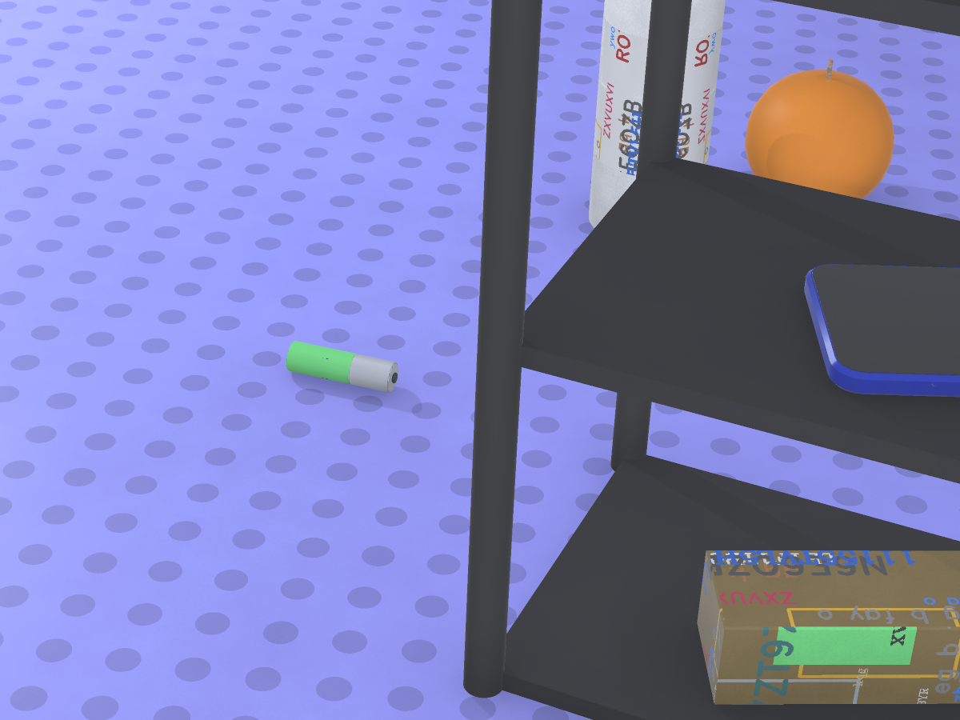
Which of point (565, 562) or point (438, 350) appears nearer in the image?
point (565, 562)

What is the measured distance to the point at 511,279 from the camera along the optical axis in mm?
621

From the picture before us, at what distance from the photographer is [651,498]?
0.810 m

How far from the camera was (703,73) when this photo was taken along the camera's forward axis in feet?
3.173

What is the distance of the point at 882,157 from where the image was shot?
1019 mm

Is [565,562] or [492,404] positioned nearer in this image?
[492,404]

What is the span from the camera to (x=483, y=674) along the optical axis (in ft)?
2.329

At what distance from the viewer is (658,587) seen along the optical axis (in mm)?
761

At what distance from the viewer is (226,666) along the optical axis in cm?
72.5

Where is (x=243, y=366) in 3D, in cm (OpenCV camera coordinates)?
(-11.0, 0.3, 90.1)

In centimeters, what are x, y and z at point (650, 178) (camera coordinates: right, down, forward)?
(6.5, -7.0, 74.5)

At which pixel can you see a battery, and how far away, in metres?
(342, 366), 0.882 metres

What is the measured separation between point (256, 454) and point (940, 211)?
1.399 ft

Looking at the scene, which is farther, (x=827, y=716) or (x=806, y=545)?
(x=806, y=545)

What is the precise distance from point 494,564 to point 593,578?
9.2cm

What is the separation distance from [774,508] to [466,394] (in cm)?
15.8

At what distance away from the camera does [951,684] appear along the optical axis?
704 mm

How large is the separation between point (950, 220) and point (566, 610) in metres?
0.207
